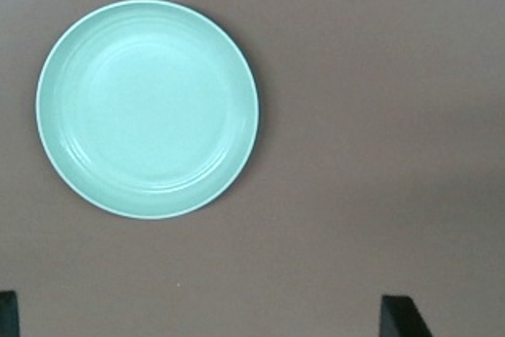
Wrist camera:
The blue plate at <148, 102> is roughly 20 centimeters across.
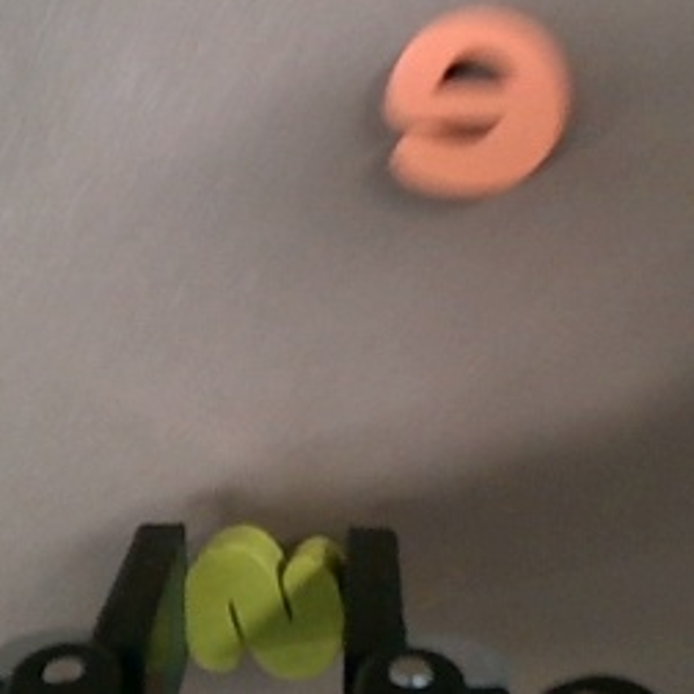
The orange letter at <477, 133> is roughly 3 centimeters across.
